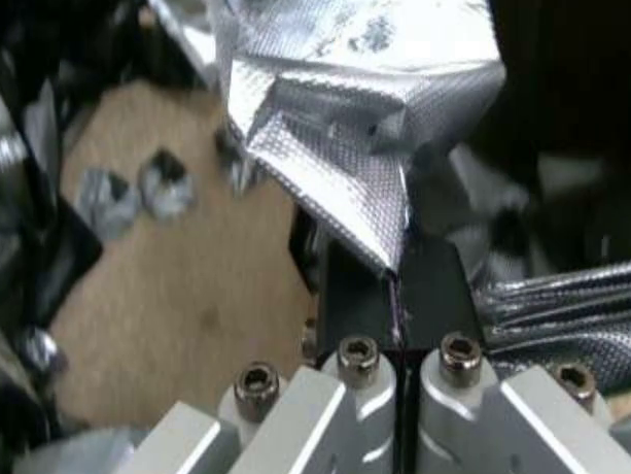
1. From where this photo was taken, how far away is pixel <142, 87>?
51.8 centimetres
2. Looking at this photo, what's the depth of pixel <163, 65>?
49.6 centimetres
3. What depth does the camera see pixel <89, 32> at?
46.2 centimetres
